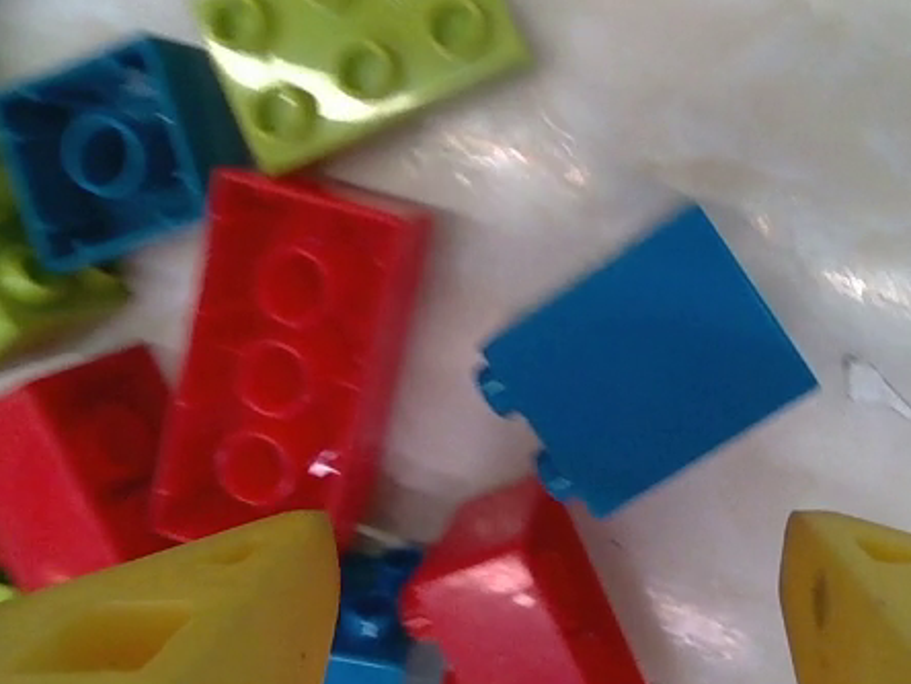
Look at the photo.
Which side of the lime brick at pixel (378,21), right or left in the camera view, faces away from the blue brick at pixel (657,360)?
left
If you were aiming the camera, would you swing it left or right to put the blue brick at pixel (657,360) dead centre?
right
